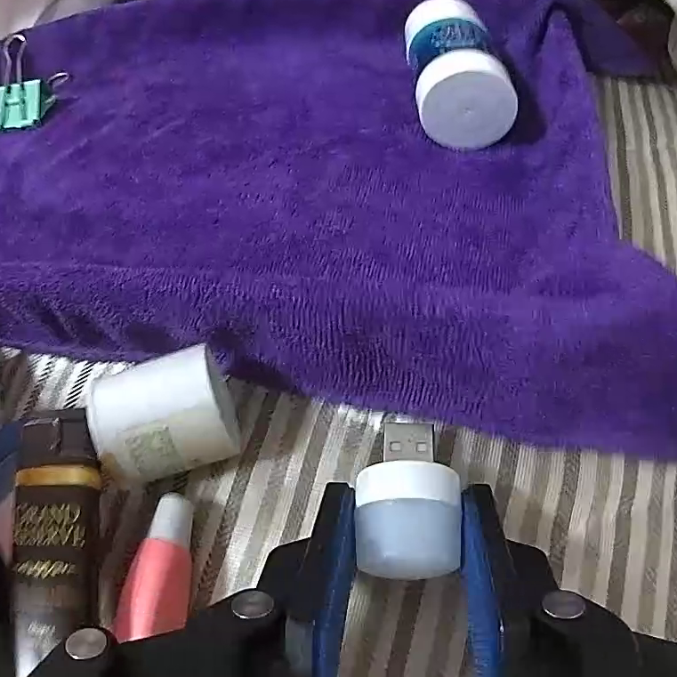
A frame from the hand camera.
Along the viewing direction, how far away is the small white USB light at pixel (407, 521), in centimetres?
Relative to the camera, the small white USB light at pixel (407, 521) sits at a depth of 10.8 centimetres.
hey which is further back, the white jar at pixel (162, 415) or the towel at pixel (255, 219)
Looking at the white jar at pixel (162, 415) and the towel at pixel (255, 219), the one further back is the towel.
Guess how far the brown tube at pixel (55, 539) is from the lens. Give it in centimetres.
The estimated depth of the brown tube at pixel (55, 539) from the camera is 9.6 centimetres.
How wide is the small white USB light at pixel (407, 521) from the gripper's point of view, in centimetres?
The estimated width of the small white USB light at pixel (407, 521) is 2.2 centimetres.
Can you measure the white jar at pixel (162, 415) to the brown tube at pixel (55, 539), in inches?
Between the white jar at pixel (162, 415) and the brown tube at pixel (55, 539), the distance is 1.5 inches.
